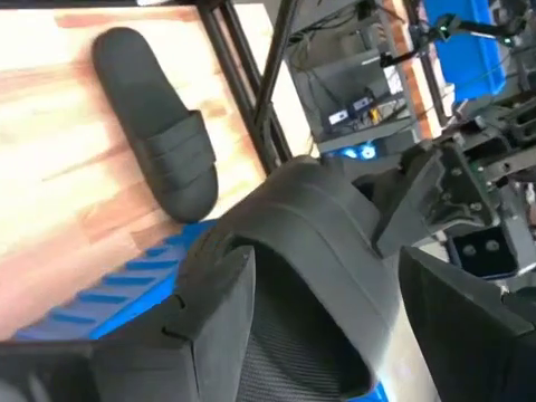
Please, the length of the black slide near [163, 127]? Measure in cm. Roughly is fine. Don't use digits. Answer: twenty-six centimetres
